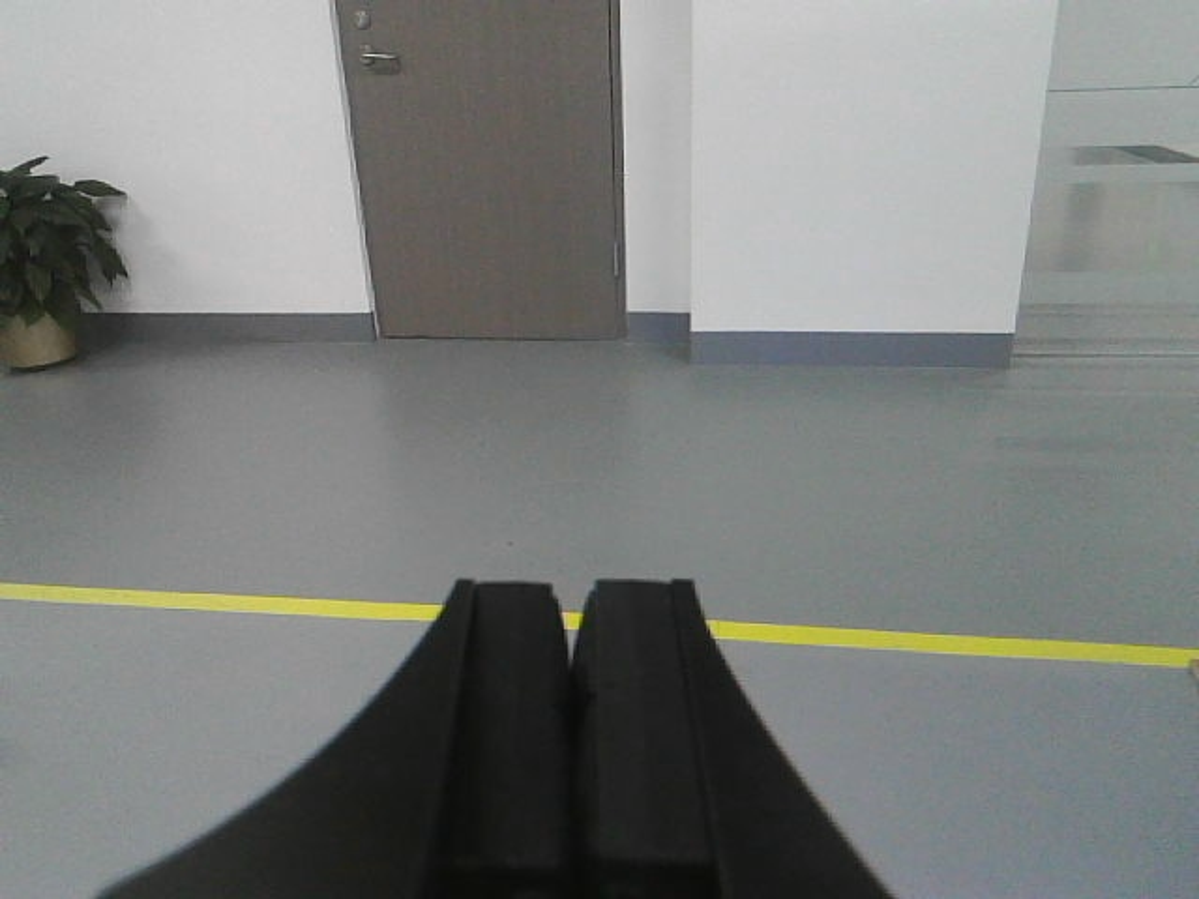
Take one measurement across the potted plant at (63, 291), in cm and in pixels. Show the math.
Physical size: about 59.7 cm
Endpoints: (63, 184), (63, 360)
Apparent size = 360 - 184 = 176 px
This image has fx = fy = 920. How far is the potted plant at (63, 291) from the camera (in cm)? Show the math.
Distance = focal length * physical size / apparent size = 920 * 59.7 / 176 = 312.1 cm
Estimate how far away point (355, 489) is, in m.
2.233
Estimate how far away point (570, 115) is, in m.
2.966
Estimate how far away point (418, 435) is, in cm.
251.7
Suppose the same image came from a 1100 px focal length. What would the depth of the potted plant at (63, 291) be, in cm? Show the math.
Distance = focal length * physical size / apparent size = 1100 * 59.7 / 176 = 373.1 cm
